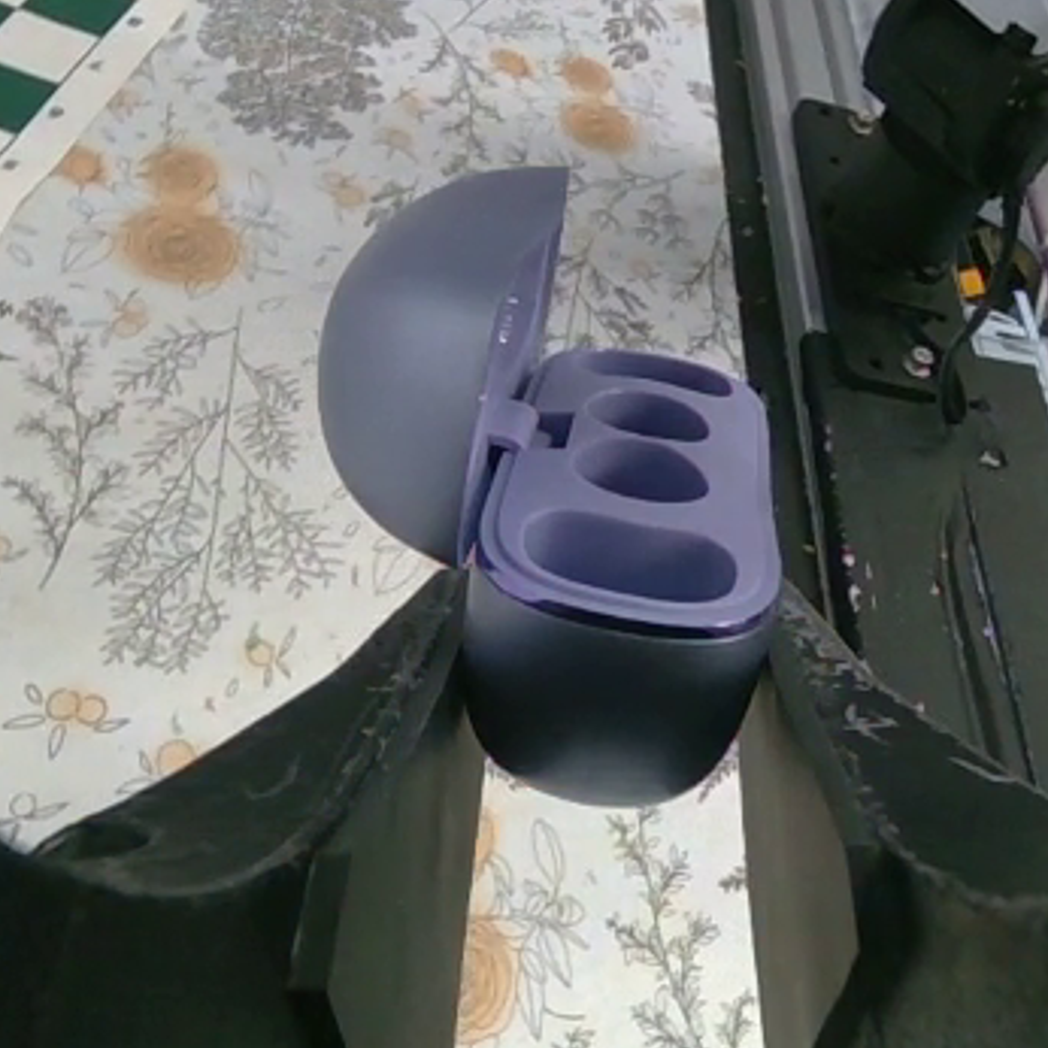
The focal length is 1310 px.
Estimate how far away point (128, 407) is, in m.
0.449
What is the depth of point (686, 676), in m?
0.110
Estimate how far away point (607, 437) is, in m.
0.119
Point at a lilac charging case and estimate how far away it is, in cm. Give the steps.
Pixel: (570, 470)
Endpoints: (422, 198), (720, 756)
Apparent size = √((720 − 422)² + (756 − 198)²) = 633 px
Actual size ≈ 5.7 cm
Depth = focal length × actual size / apparent size = 1310 × 5.7 / 633 = 11.8 cm
